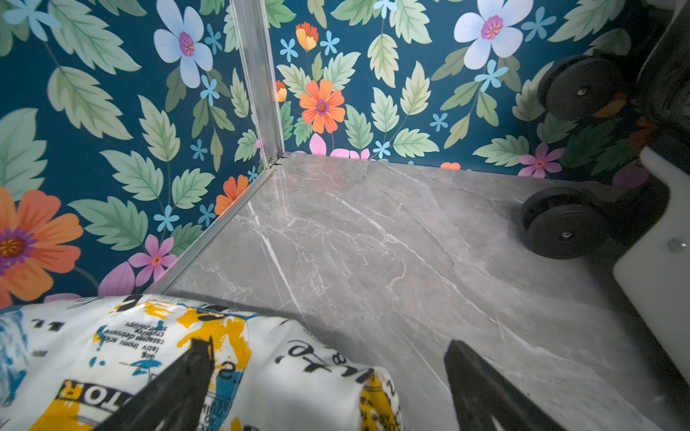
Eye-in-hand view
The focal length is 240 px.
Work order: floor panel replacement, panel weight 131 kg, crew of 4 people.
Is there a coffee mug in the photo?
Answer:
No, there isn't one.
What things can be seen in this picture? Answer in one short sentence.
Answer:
There is a printed fabric or plastic item, a grey marble-look surface, floral panels, black wheels with a white part beside them, and two dark gripper fingers.
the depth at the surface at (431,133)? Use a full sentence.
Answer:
Seen from the camera, the surface at (431,133) lies at a depth of 414 millimetres.
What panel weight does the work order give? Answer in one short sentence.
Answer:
The work order gives a panel weight of 131 kg.
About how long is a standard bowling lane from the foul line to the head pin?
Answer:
About 18 metres (60 feet).
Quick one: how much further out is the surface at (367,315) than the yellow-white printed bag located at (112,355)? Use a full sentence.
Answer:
From the viewpoint, the surface at (367,315) is farther than the yellow-white printed bag located at (112,355) by approximately 58 millimetres.
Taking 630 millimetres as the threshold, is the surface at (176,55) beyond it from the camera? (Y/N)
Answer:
N
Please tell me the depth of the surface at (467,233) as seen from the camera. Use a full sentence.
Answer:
The camera sees the surface at (467,233) at a depth of 291 millimetres.
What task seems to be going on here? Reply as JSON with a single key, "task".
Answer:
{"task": "handling a printed fabric or plastic item with a gripper"}
